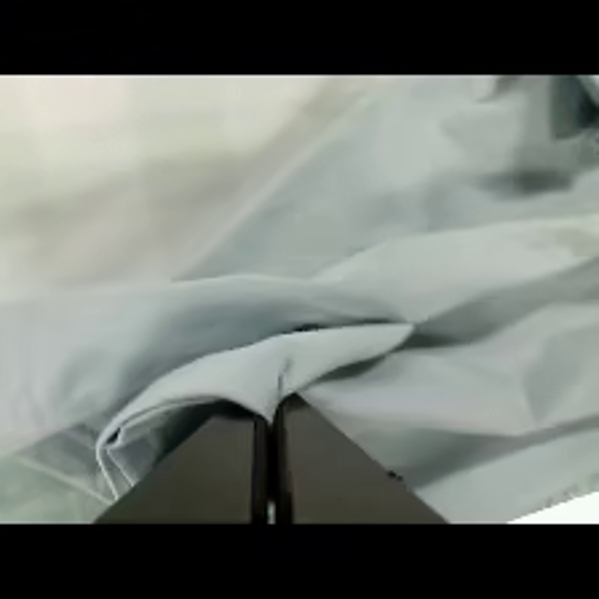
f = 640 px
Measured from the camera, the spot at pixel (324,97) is 0.30 metres away.
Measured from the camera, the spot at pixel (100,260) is 0.26 metres away.
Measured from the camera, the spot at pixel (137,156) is 0.27 metres away.
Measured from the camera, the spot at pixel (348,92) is 0.30 metres away.
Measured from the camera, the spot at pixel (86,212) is 0.26 metres away.
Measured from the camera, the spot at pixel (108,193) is 0.26 metres away.
